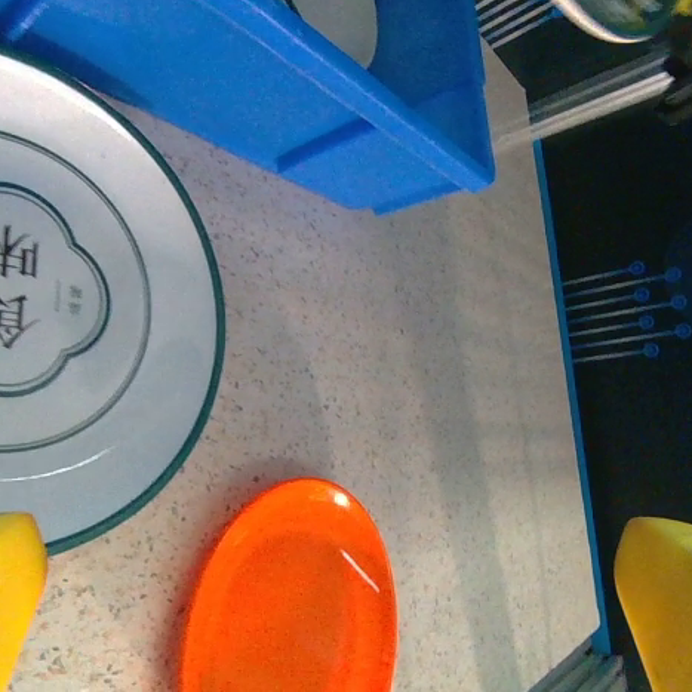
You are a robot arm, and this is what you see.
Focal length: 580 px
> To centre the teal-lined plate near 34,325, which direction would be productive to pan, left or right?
Left.
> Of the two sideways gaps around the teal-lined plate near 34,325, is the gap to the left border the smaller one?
Yes.
